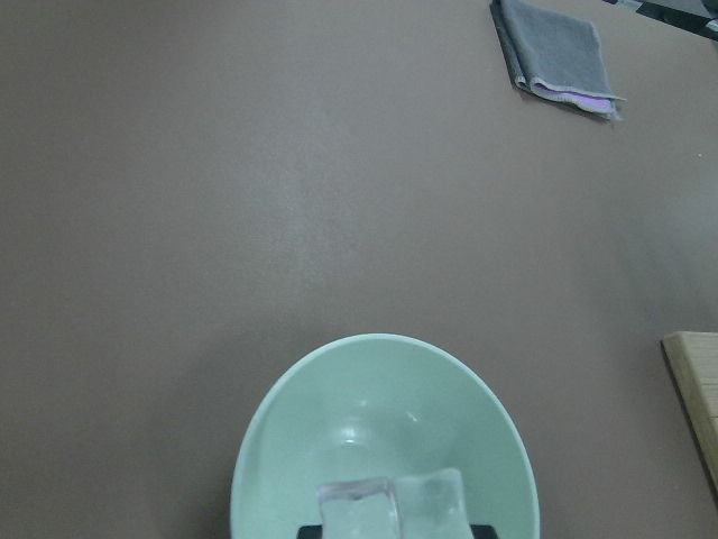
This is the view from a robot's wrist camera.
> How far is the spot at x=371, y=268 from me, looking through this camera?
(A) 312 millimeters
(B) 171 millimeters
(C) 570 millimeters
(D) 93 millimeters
A
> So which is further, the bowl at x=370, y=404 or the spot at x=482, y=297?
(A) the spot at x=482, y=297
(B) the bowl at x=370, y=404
A
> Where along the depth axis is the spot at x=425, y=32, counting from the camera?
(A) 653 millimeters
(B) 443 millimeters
B
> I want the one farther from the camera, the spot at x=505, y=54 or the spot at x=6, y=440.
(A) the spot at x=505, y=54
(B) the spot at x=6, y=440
A
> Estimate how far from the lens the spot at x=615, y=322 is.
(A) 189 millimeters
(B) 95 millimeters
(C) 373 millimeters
C
